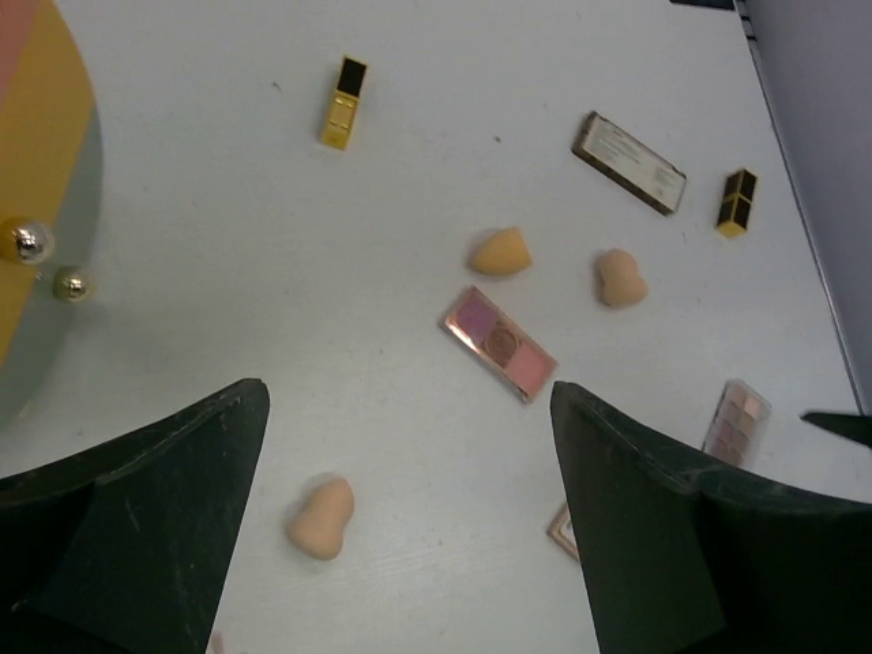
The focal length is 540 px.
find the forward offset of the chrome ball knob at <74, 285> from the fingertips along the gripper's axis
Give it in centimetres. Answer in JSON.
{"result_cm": 13.8}
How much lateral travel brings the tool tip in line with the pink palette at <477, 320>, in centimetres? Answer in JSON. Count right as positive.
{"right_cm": 4.8}
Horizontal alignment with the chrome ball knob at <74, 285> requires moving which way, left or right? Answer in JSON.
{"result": "left"}
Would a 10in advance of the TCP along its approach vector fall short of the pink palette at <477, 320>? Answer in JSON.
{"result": false}
